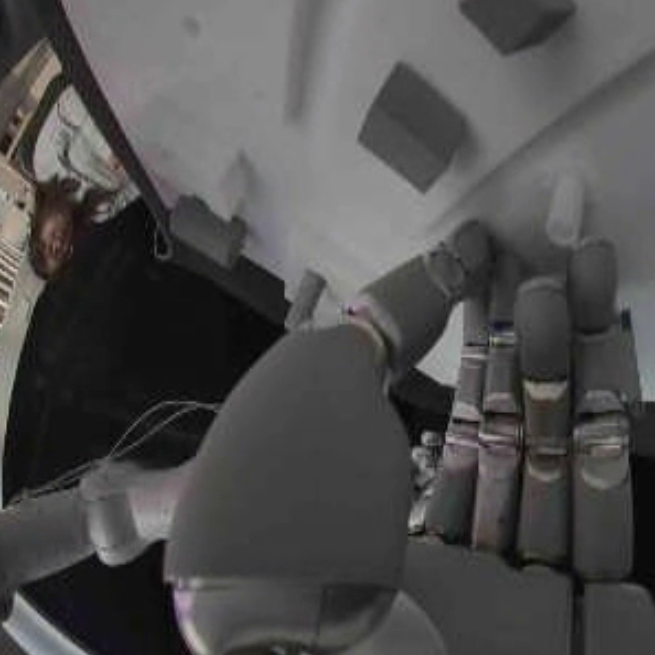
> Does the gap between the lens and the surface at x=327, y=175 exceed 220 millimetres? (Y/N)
N
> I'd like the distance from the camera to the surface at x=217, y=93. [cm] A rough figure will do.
12 centimetres
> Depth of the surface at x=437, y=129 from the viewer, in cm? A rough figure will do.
6 centimetres
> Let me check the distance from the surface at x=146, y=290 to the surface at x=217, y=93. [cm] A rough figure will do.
123 centimetres
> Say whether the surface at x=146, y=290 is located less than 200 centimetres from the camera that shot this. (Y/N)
Y
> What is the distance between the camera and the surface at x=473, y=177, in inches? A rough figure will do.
3 inches
